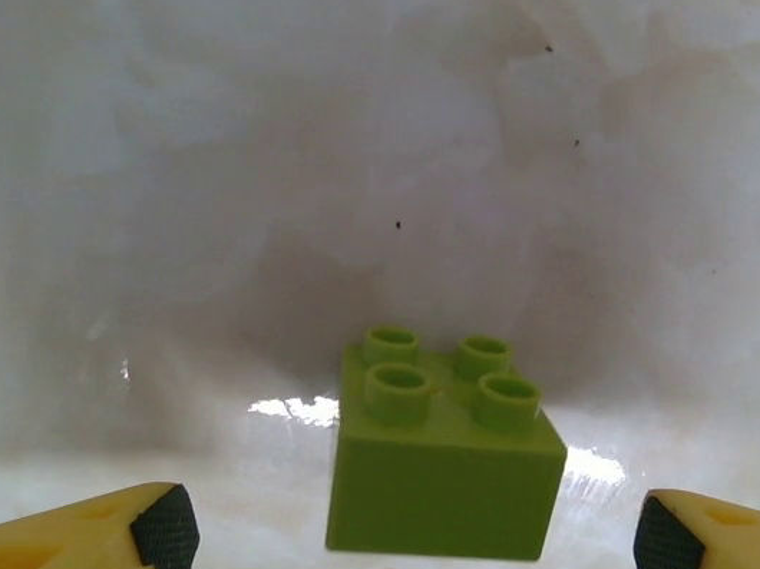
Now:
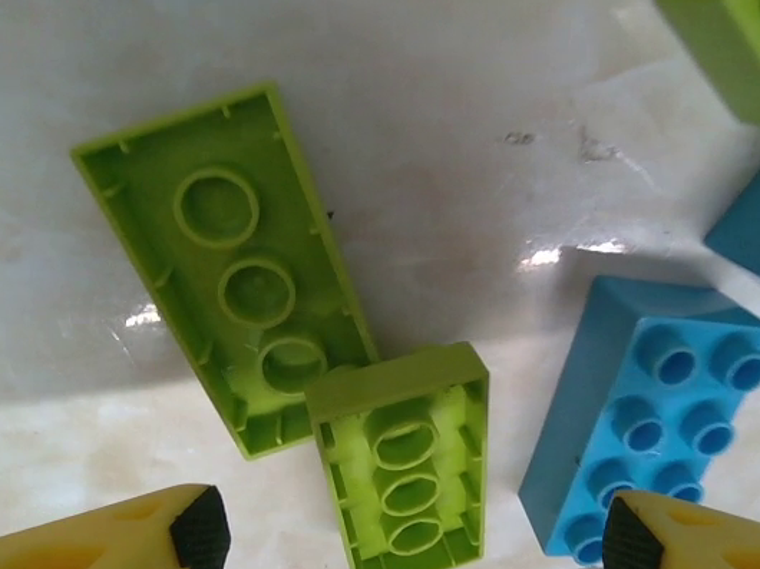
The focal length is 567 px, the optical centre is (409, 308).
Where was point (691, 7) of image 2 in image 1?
out of view
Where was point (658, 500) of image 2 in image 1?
on the gripper
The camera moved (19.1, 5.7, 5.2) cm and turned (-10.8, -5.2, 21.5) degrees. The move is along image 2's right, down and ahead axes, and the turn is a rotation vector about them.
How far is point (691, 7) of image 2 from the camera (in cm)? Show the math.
Match in image 1: out of view, so can't triangulate
Depth ≈ 8.9 cm
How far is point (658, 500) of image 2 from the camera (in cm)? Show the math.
Match in image 1: it moves with the camera, so can't triangulate
Depth ≈ 8.5 cm
